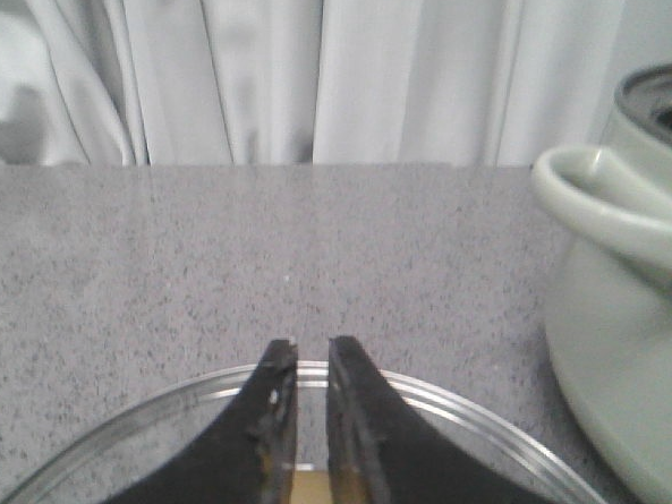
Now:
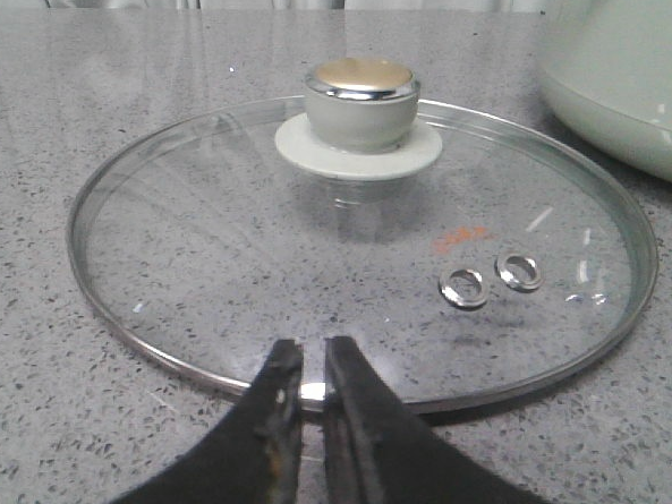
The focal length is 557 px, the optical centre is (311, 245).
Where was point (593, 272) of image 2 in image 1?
out of view
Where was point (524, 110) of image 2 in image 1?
[531, 372]
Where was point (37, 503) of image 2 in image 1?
out of view
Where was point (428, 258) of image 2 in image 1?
out of view
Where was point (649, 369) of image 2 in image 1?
out of view
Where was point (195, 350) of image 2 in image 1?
out of view
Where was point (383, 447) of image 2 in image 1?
on the gripper
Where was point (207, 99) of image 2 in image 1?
[130, 352]
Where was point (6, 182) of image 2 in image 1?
out of view
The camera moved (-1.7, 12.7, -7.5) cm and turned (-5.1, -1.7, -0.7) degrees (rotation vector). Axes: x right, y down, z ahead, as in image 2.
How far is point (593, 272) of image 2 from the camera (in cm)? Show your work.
Same point in image 1: out of view, so can't triangulate
Estimated depth ~ 21.9 cm
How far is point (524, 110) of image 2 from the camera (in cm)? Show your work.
Same point in image 1: (531, 372)
Lens distortion: small
Without the rotation = (531, 372) rotated by (5.1, 1.7, 0.7) degrees = (545, 325)
Parallax in y = 325 - 110 = 215 px
Pixels from centre = 325 - 245 = 80 px
Depth = (focal length * move down - pixels from centre * move ahead) / parallax = (557 * 12.7 - 80 * (-7.5)) / 215 = (7073.9 - (-600)) / 215 = 7673.9 / 215 = 35.7 cm
